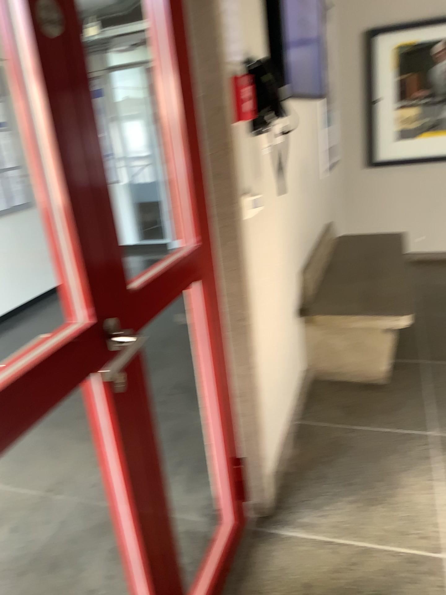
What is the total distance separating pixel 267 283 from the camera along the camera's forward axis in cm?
213

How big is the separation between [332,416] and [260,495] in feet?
2.34

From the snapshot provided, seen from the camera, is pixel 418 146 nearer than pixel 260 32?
No

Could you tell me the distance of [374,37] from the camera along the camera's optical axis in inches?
163

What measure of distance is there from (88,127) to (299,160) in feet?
7.04

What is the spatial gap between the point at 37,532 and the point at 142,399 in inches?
47.6

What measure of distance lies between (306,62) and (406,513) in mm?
3801

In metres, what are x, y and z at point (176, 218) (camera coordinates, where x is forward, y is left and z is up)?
(1.38, 0.13, 0.21)

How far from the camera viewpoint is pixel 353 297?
2.69m

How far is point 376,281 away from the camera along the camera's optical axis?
2.90m

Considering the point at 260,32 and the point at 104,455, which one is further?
the point at 260,32

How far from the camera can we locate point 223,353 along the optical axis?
1633mm

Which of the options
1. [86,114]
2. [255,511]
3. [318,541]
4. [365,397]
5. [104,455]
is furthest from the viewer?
[365,397]

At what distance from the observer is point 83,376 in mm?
910

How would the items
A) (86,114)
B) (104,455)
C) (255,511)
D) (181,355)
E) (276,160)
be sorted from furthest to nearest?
1. (181,355)
2. (276,160)
3. (255,511)
4. (104,455)
5. (86,114)

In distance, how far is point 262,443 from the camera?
1863 mm

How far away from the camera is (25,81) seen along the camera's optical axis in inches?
31.6

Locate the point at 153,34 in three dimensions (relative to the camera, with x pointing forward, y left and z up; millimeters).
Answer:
(1294, 184, 680)

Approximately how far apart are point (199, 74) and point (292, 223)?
52.0 inches

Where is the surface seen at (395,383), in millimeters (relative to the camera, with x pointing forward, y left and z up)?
(2701, -931, -478)

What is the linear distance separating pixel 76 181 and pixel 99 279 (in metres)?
0.20

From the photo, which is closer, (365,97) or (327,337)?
(327,337)

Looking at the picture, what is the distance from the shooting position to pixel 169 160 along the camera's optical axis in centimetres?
134
